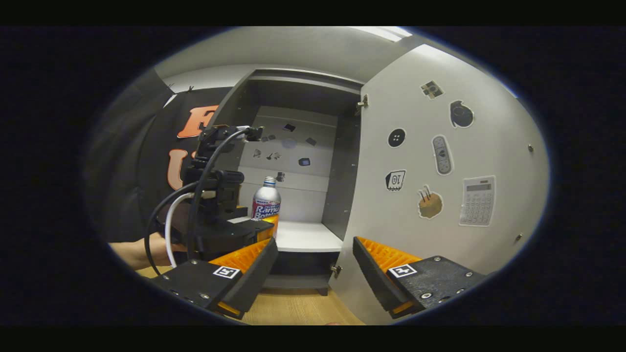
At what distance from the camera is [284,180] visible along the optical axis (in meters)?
0.597

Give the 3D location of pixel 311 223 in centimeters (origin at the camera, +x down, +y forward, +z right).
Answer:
(17.0, 61.5, -0.7)

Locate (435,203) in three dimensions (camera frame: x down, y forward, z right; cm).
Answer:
(2.4, 14.4, 16.8)

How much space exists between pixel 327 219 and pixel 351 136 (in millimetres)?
363

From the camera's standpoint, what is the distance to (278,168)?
0.588m

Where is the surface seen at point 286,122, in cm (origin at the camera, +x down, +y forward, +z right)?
(-32.6, 58.4, -11.6)

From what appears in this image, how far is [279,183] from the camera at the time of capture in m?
0.592

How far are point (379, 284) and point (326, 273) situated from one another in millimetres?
531

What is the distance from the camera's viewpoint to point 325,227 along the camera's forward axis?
0.565m

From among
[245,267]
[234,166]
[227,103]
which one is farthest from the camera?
[234,166]

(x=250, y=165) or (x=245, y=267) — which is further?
(x=250, y=165)

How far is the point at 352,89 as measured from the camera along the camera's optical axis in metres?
0.380

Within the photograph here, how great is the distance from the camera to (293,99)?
0.484 metres

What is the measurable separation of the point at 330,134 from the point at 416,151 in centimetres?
49.6

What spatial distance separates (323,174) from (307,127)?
24.9 centimetres

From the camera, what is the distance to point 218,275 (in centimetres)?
5.7

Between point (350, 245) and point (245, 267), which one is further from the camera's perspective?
point (350, 245)

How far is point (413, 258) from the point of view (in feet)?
0.266

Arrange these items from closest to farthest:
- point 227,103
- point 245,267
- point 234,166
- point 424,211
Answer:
point 245,267
point 424,211
point 227,103
point 234,166

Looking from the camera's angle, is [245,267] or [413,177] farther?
[413,177]

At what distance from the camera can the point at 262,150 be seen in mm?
569

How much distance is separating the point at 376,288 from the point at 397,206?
7.42 inches

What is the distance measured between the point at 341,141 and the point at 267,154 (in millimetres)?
306
